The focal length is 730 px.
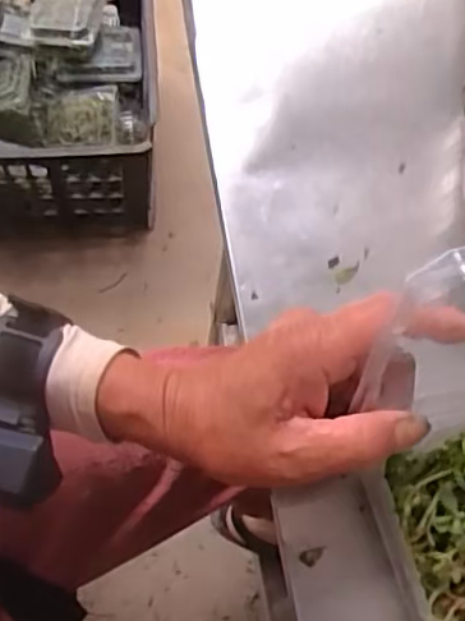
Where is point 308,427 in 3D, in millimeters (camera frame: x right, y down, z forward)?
(31, 49, 306)

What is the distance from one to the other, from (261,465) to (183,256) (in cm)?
101.9

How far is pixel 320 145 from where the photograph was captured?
16.88 inches

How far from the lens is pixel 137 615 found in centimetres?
105.5

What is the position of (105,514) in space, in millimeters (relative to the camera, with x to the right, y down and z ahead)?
(-88, 142, 498)

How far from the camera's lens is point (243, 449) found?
31.1 centimetres

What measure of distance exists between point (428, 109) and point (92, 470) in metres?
0.310

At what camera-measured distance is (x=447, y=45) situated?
45.7 centimetres

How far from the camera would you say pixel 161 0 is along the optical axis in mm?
1562

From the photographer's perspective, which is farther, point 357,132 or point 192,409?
point 357,132

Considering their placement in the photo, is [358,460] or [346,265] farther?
[346,265]

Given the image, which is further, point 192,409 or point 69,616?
point 69,616

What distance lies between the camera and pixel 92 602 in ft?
3.476

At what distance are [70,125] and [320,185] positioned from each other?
2.796ft

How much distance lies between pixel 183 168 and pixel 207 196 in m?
0.075

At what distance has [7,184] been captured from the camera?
113.2 centimetres

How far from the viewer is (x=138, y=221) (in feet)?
4.207

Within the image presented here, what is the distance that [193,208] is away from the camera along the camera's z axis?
1.482m

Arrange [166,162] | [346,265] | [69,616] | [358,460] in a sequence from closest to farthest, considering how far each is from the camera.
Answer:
[358,460] < [346,265] < [69,616] < [166,162]

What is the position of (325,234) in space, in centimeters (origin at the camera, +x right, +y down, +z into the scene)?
(5.0, -4.2, 41.1)

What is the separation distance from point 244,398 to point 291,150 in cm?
17.6

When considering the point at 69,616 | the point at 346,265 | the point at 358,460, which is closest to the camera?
the point at 358,460

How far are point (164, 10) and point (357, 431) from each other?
1.449 meters
